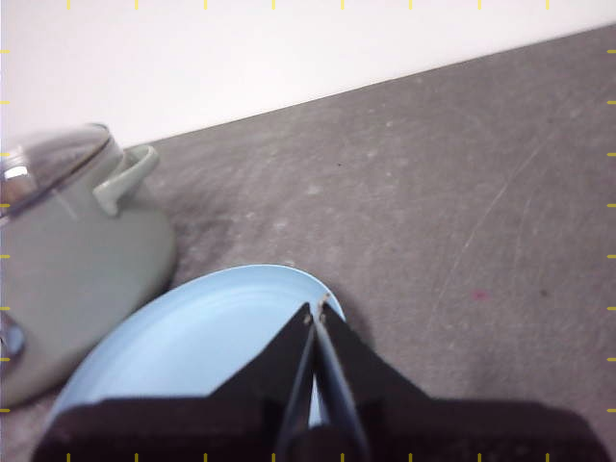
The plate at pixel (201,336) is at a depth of 32.7 cm.
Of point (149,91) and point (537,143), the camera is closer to point (537,143).
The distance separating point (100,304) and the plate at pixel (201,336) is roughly 7.7 cm.
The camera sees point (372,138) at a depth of 54.3 cm.
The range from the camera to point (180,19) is 70.6 cm.
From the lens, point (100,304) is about 32.2 cm away.
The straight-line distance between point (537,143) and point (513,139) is 2.7 cm.
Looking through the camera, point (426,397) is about 7.8 cm away.
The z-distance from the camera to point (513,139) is 42.8 cm.
